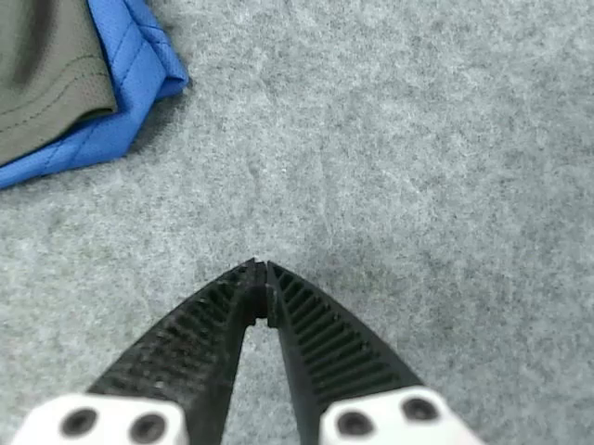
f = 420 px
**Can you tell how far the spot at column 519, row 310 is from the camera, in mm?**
~140 millimeters

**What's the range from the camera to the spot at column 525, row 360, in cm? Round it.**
~14 centimeters

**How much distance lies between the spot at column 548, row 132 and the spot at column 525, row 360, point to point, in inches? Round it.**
~3 inches

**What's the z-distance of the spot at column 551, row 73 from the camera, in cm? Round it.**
~15 centimeters

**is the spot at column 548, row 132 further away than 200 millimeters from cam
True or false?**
False

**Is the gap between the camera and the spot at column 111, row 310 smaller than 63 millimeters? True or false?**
False

